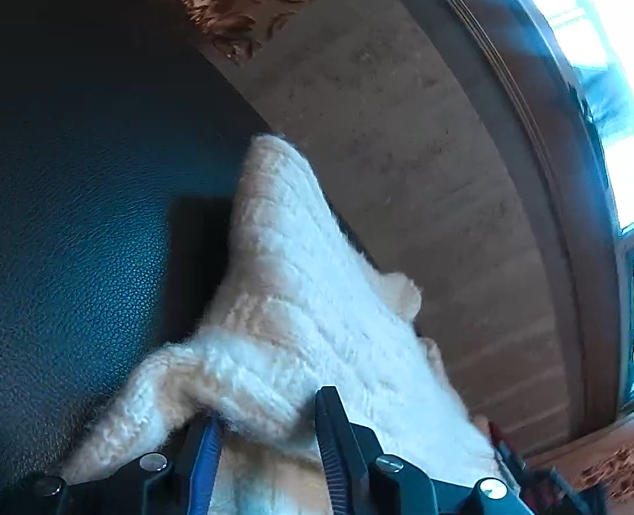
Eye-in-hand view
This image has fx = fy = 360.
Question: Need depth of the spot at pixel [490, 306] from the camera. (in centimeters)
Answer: 66.3 cm.

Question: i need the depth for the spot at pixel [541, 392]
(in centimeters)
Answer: 75.5 cm.

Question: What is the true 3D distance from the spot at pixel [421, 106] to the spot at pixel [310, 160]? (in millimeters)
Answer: 202 mm.

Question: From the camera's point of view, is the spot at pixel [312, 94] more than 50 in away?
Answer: No.

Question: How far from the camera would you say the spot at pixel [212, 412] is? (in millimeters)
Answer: 98 mm.

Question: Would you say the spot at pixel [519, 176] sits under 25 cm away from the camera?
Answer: No.

